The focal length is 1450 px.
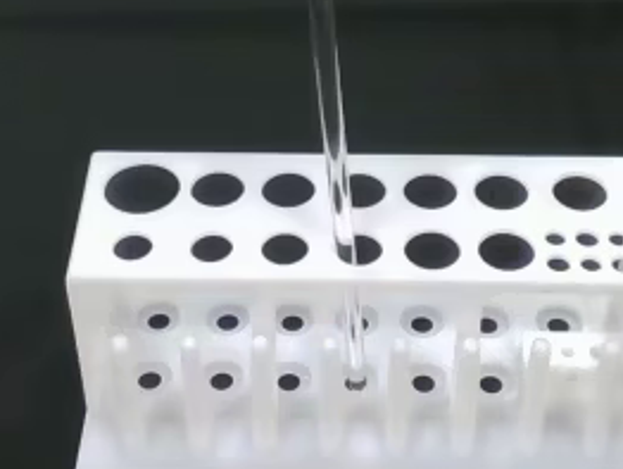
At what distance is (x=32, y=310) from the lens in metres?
0.656

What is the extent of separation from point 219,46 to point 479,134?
0.502 ft

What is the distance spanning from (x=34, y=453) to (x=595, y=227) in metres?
0.244

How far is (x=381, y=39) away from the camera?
78.5cm

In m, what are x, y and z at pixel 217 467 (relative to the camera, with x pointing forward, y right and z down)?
(0.592, -0.037, 0.093)

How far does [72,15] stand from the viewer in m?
0.802

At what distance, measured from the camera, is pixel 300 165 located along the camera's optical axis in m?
0.591

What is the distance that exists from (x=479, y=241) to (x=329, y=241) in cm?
5.8

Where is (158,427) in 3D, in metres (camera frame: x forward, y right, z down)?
(0.602, -0.062, 0.078)

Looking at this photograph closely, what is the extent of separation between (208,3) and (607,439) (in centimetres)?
35.1

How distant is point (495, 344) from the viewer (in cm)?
57.9

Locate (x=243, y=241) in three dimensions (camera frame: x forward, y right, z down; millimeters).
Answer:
(563, -26, 3)

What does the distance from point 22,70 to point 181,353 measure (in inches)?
10.52

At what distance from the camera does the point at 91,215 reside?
0.573 meters

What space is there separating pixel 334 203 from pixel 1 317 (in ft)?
0.617

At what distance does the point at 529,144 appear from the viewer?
0.726m

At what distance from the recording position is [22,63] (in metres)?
0.775

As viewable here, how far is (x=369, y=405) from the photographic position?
596mm
